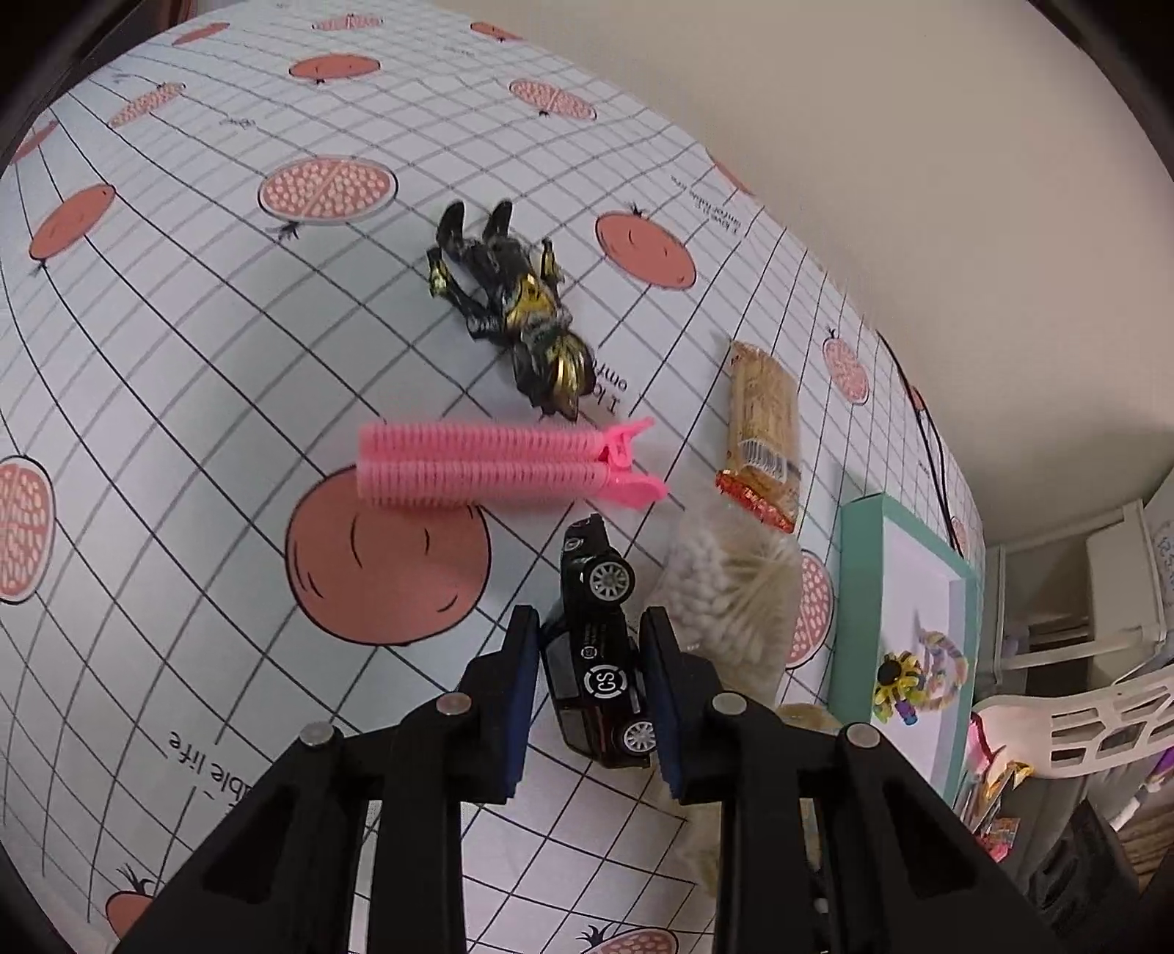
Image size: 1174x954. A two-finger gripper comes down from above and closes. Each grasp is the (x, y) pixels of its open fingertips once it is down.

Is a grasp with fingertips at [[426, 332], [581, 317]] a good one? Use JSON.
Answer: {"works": true}

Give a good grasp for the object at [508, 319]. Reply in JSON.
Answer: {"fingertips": [[411, 363], [616, 388]]}

